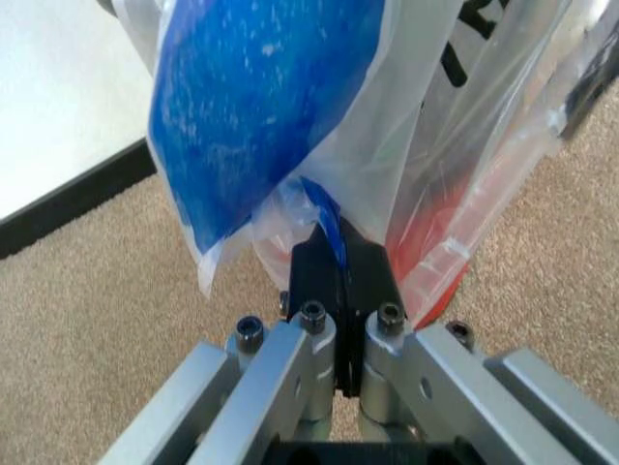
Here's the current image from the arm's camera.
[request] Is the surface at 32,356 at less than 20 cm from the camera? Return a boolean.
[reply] false
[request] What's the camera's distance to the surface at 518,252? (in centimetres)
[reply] about 29.7 cm
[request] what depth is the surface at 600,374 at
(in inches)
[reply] about 9.4 in
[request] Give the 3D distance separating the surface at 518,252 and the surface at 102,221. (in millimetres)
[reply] about 567 mm
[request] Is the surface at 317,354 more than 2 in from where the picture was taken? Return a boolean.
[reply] true
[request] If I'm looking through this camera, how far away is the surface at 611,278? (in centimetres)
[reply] about 26.7 cm
